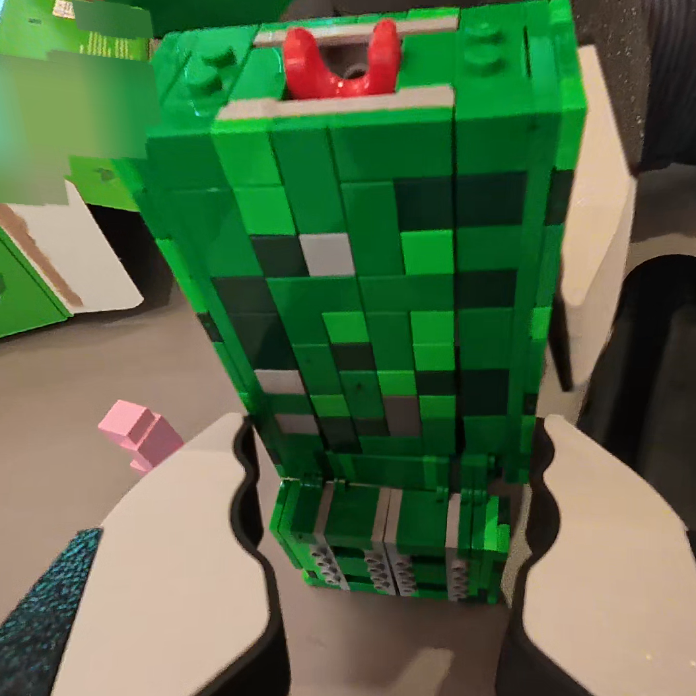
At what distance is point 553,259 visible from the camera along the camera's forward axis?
0.087 metres

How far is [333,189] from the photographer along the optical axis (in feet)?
0.278

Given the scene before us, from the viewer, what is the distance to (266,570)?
0.078 metres

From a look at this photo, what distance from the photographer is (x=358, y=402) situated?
118 millimetres

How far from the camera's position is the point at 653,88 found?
0.779 feet

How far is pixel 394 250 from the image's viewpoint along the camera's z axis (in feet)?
0.295

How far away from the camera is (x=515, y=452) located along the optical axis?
12.3 centimetres

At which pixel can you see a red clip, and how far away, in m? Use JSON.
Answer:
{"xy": [382, 63], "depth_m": 0.082}

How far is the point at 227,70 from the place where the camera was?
0.304ft

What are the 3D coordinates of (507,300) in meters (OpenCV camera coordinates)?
(0.028, -0.007, 0.093)
